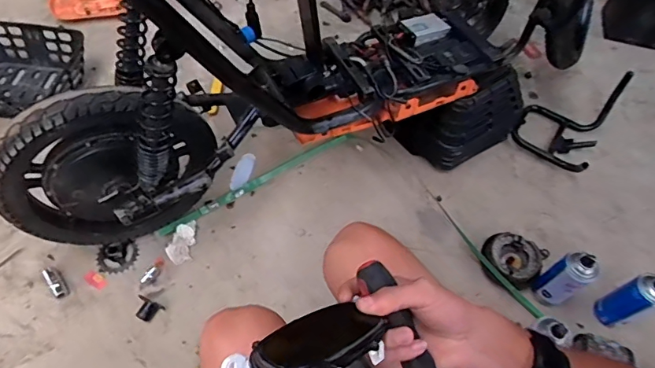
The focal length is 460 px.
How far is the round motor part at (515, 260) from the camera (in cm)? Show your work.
Opposite edges: (482, 246), (539, 274)
True span ≈ 14.2 cm
Span in the image = √((539 − 482)² + (274 − 246)²) = 64 px
Depth = focal length × true span / span in the image = 460 × 14.2 / 64 = 102.1 cm
